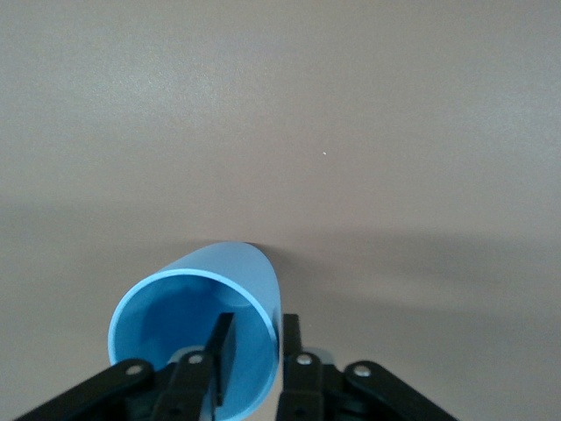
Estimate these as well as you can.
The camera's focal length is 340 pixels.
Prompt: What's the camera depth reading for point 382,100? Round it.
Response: 23cm.

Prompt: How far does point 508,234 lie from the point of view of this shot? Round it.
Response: 24cm.

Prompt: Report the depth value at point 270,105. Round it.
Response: 24cm.

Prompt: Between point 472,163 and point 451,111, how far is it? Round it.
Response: 4cm.

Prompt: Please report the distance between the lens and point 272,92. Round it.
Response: 23cm.

